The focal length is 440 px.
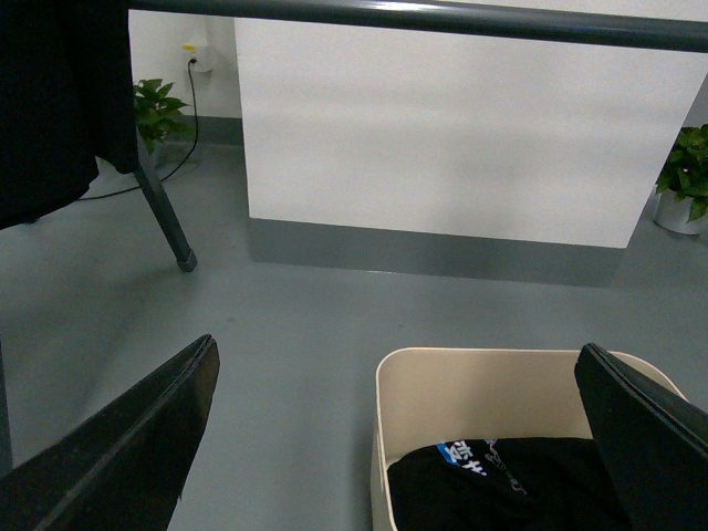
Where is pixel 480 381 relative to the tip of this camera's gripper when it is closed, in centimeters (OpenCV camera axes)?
(16.2, 12.9, 49.4)

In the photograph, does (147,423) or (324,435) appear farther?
(324,435)

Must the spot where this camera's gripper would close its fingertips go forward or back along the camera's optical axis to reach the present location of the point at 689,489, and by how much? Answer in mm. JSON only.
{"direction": "back", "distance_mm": 32}

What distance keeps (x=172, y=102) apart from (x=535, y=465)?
1.487 m

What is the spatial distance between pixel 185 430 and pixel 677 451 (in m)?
0.086

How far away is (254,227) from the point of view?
105.7 cm

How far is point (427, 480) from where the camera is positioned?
1.951 ft

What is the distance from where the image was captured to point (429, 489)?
1.919ft

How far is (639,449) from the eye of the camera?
8.0 cm

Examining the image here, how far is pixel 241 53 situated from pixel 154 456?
887 mm

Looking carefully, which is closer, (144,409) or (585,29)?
(144,409)

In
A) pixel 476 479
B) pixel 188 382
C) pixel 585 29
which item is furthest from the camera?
pixel 476 479

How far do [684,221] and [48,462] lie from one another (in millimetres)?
1753

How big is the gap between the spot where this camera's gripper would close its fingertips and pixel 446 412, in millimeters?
565

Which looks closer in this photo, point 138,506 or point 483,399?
point 138,506

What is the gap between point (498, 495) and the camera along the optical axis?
0.575 metres

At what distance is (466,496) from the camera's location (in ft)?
1.902

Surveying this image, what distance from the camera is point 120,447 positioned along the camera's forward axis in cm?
6.5

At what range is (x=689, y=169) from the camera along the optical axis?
1330 mm

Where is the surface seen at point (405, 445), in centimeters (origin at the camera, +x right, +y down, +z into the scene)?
(7.7, 25.7, 65.3)

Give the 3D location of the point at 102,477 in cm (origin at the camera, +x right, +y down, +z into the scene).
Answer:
(-3.5, 2.9, 6.1)

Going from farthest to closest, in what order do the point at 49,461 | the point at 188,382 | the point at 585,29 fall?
1. the point at 585,29
2. the point at 188,382
3. the point at 49,461

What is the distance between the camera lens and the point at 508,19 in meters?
0.385

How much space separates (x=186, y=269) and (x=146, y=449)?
105.4 cm

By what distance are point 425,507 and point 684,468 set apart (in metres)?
0.564

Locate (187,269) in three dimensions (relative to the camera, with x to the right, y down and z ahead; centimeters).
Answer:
(-39.8, -0.6, 105.8)

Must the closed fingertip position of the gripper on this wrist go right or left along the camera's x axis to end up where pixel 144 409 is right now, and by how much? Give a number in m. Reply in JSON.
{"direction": "left", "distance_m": 0.045}
